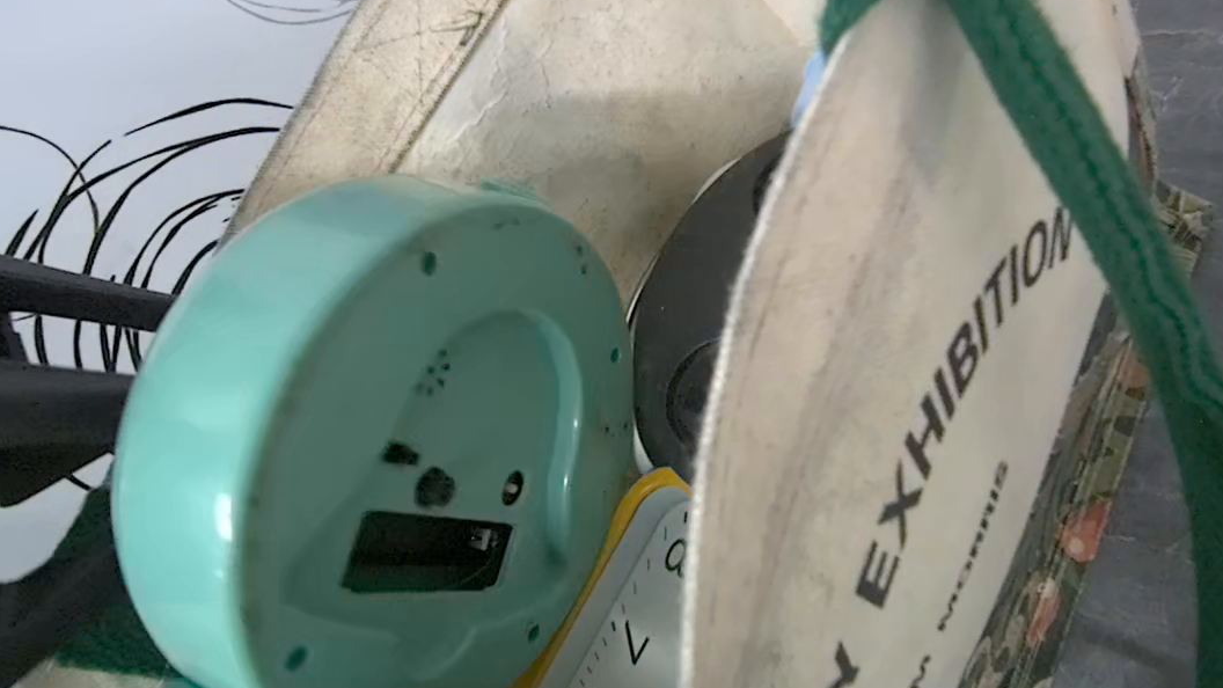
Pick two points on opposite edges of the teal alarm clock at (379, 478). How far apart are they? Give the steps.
Real size ≈ 12.0 cm
Edge pixels: (113, 518), (633, 441)
Size in pixels = √((633 − 113)² + (518 − 441)²) = 526 px
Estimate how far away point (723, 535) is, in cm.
8.6
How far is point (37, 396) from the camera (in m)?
0.144
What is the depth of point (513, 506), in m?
0.195
